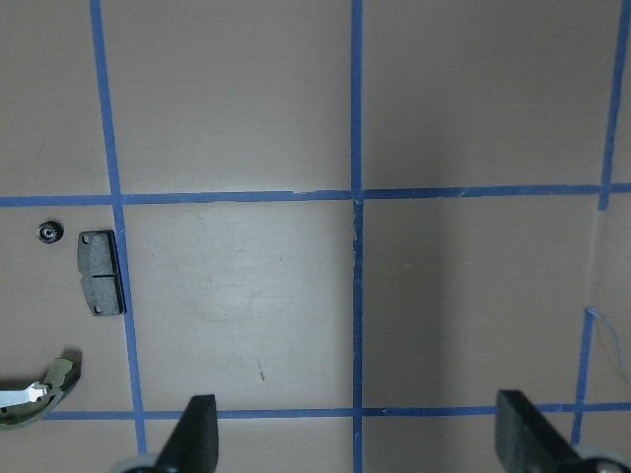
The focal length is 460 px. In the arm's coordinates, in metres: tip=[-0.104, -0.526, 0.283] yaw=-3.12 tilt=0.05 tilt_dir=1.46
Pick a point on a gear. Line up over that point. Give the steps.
Gear: pixel (48, 232)
Going straight down, the gripper lands at: (334, 245)
Error right in the image ~ -0.290 m
Error up in the image ~ 0.020 m
Image right, in the arm's axes = (cos(yaw), sin(yaw)) = (cos(-3.12), sin(-3.12)) = (-1.000, -0.022)
Image up, in the arm's axes = (-sin(yaw), cos(yaw)) = (0.022, -1.000)
Move = error right * image right + error up * image up = -0.290 * (-1.000, -0.022) + 0.020 * (0.022, -1.000) = (0.290, -0.014) m
New position = tip + move = (-0.104, -0.526) + (0.290, -0.014) = (0.186, -0.540) m
Distance to move = sqrt(0.290**2 + (-0.014)**2) = 0.290 m
Lined up before moving (within 0.02 m)? 0.290 >= 0.02, so no
